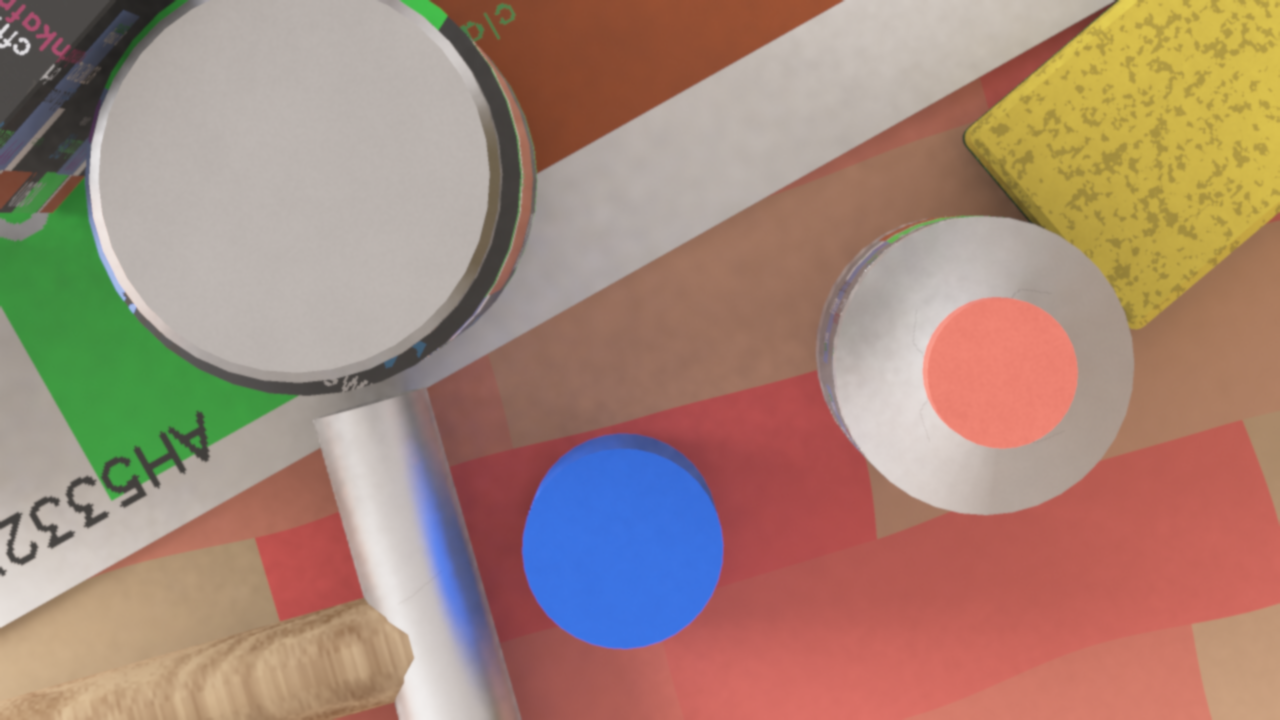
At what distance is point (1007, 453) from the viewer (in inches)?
30.87

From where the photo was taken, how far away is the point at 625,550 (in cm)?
83.3

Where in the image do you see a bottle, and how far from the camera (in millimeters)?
(976, 361), 764 millimeters

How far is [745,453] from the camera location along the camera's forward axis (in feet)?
2.925

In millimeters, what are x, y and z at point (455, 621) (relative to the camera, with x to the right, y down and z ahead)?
(-42, 59, 866)

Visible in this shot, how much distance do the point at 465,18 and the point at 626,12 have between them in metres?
0.037

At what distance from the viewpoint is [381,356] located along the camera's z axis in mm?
740

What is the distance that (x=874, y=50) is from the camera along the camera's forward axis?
2.907 feet

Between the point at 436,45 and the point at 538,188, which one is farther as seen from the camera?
the point at 538,188

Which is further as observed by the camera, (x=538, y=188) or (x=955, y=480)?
(x=538, y=188)

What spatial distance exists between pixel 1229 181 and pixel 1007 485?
0.365 feet

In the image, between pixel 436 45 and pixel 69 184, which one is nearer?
pixel 436 45

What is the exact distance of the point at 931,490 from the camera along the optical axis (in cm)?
79.9

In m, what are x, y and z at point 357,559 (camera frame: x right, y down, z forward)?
(-0.064, 0.045, 0.871)

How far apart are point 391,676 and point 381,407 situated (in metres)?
0.061

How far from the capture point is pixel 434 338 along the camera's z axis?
0.757m

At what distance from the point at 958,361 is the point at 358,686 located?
0.591 feet

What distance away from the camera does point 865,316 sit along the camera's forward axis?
31.37 inches
